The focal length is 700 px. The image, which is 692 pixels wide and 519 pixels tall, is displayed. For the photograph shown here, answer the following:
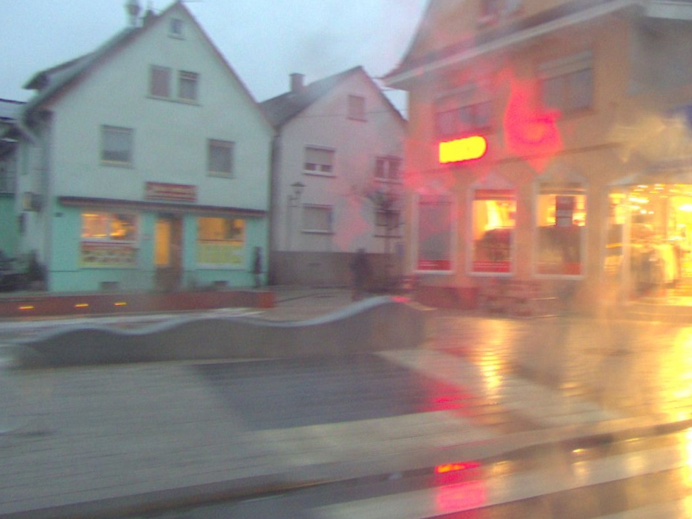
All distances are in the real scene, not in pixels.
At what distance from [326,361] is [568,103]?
15042 millimetres

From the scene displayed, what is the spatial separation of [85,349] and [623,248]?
11.0 meters

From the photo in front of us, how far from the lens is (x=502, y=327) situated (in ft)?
39.0

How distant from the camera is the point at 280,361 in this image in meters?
9.44

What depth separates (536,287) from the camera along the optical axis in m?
18.1

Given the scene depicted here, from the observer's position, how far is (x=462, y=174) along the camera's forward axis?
68.5ft

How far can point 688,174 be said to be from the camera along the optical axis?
761 centimetres

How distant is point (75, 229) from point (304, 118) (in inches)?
414

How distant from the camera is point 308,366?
926 cm

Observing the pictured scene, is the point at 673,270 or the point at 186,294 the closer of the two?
the point at 673,270

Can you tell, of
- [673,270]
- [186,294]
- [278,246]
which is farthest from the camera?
[278,246]

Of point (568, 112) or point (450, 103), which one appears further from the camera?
point (450, 103)

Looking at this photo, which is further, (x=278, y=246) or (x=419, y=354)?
(x=278, y=246)

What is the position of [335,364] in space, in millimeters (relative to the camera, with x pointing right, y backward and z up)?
(-114, -9349, -1325)

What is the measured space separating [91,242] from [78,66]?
6.11 meters

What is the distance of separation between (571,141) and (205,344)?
11.4 meters

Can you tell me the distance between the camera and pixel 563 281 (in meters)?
17.1

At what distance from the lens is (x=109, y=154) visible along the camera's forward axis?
1084 inches

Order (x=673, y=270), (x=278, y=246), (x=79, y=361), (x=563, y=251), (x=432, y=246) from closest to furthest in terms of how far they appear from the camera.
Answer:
(x=79, y=361), (x=673, y=270), (x=563, y=251), (x=432, y=246), (x=278, y=246)

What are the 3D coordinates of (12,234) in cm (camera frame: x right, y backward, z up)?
(-1421, -3256, 108)

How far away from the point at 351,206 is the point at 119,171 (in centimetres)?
1024

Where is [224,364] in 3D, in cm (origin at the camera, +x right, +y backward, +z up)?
(-153, -933, -130)

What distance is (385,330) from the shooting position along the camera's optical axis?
33.3ft
